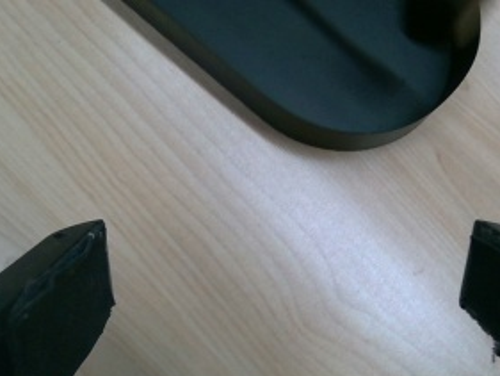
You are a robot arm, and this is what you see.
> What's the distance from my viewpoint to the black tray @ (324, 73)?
25.0 cm.
